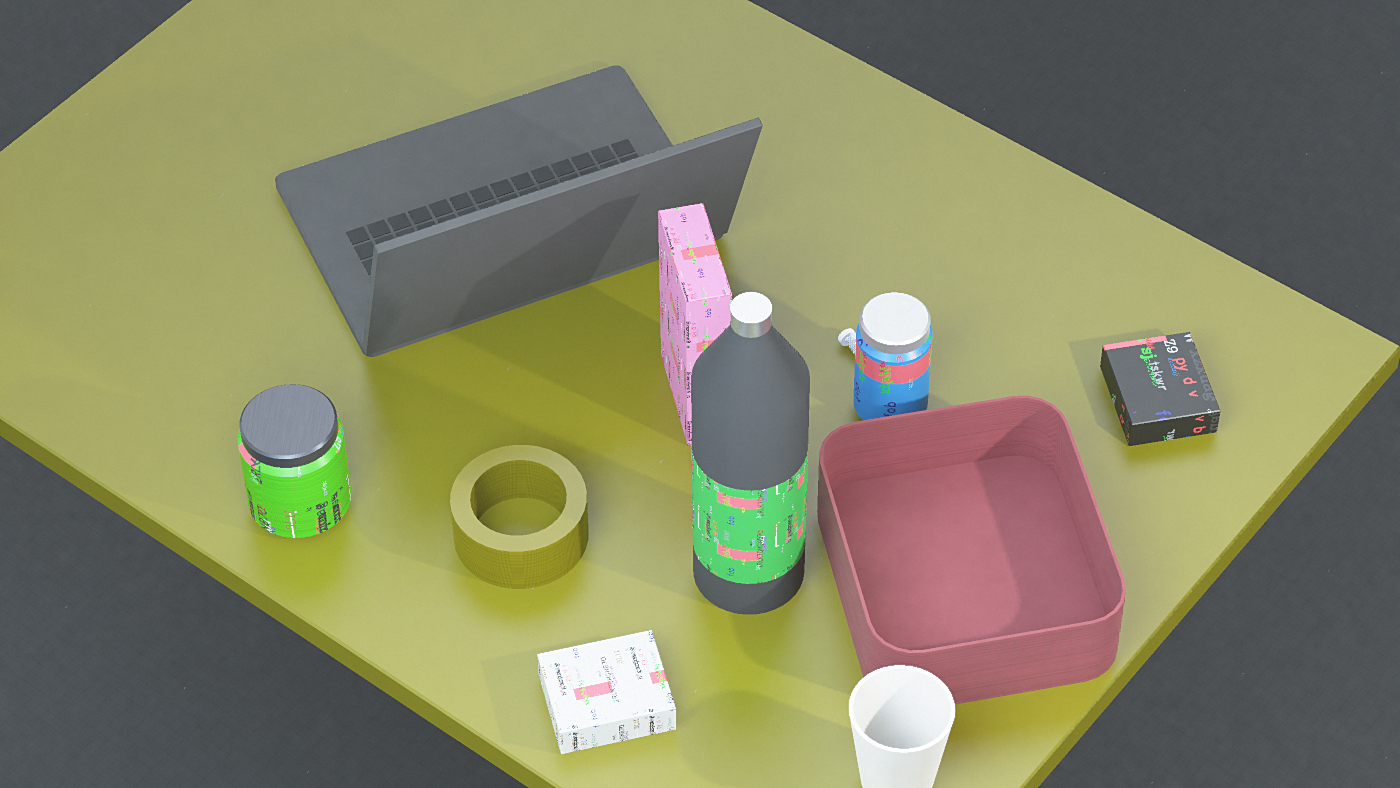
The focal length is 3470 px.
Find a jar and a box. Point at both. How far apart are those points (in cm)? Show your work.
Jar: pixel (892, 356), depth ≈ 276.1 cm
Box: pixel (606, 692), depth ≈ 263.0 cm
Difference across the image ≈ 34.0 cm
Depth difference = 276.1 - 263.0 = 13.1 cm
Total distance = √(difference across the image² + depth difference²) = √(34.0² + 13.1²) = 36.4 cm
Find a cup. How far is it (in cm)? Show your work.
Location: (900, 726)
Edge pixels: (852, 726), (950, 726)
Apparent span = 950 - 852 = 98 px
Actual span ≈ 7.3 cm
Distance = focal length × actual span / apparent span = 3470 × 7.3 / 98 = 258.5 cm
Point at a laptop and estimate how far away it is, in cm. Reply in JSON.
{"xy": [512, 233], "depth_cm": 276.8}
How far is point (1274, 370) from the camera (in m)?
2.87
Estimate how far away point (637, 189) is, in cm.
279.3
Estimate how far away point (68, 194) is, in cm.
300.9
